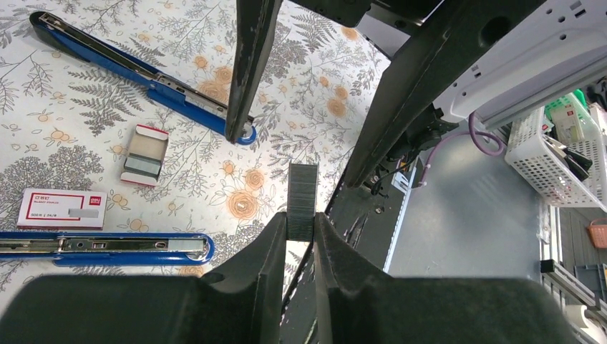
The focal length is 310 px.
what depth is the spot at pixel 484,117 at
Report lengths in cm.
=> 76.0 centimeters or so.
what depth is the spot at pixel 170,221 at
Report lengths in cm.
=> 36.1 centimeters or so.
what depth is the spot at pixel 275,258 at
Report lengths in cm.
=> 8.8 centimeters or so.
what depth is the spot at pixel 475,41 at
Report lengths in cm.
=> 10.4 centimeters or so.
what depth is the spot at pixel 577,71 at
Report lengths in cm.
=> 58.7 centimeters or so.
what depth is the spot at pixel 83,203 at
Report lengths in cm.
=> 31.7 centimeters or so.
